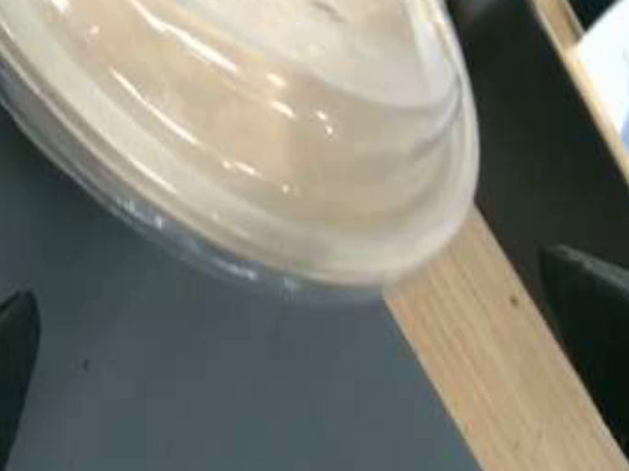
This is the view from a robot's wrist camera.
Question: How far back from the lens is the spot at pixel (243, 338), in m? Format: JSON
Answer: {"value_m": 0.221}

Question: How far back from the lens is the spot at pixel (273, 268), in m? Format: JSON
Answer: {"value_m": 0.159}

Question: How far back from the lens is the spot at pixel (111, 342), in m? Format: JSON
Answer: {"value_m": 0.180}

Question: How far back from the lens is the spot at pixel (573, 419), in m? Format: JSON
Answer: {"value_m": 0.412}

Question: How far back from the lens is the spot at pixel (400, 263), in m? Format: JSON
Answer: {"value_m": 0.192}

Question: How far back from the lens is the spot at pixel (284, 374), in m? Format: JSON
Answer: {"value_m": 0.231}

